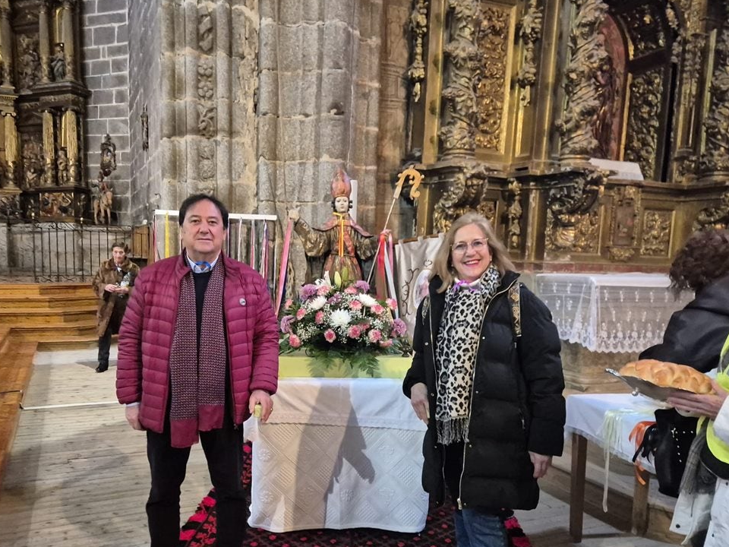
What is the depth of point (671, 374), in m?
1.519
